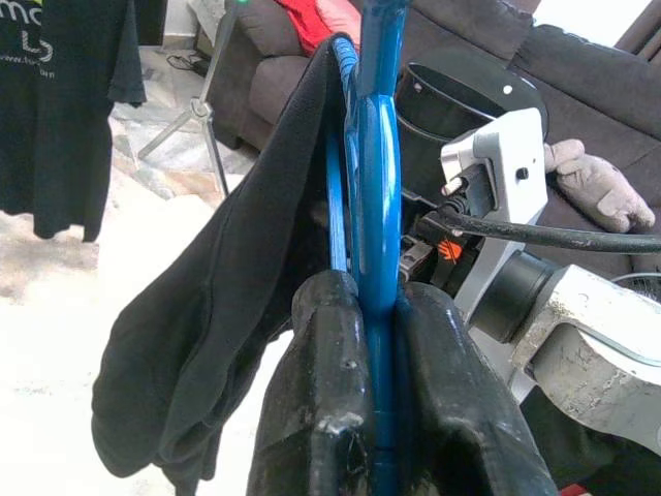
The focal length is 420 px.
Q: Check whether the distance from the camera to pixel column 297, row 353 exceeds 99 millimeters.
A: no
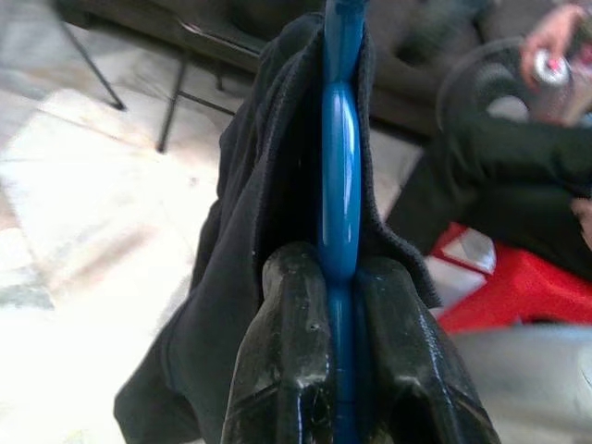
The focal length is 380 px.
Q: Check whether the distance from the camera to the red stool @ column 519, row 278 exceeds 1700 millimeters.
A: no
